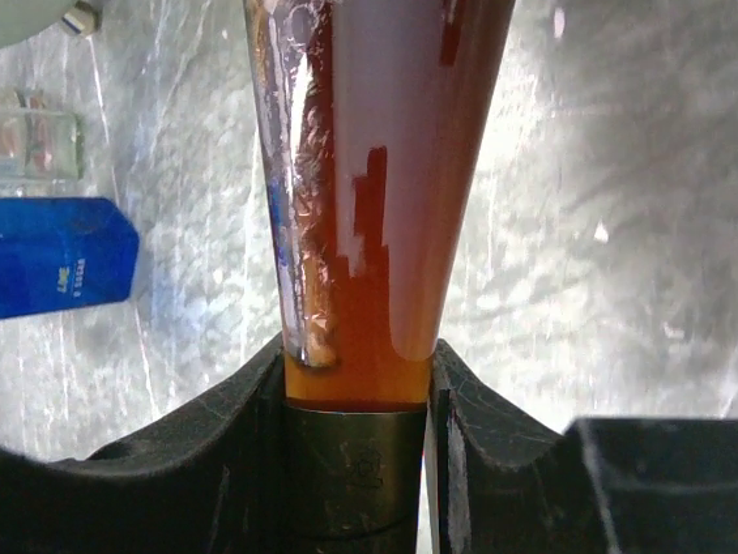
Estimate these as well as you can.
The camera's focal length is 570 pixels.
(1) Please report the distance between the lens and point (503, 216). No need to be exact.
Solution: Point (503, 216) sits about 20 cm away.
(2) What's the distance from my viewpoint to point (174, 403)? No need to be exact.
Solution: Roughly 39 cm.
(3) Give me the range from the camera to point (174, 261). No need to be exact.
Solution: About 36 cm from the camera.
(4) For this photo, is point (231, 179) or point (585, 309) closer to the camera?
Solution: Point (585, 309) is nearer the lens.
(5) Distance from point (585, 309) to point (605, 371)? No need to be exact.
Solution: ~2 cm
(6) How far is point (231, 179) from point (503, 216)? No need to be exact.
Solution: Close to 17 cm.
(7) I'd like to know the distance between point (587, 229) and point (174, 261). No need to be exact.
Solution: I'd say 27 cm.
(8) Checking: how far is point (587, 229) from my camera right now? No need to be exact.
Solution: 18 cm from the camera.
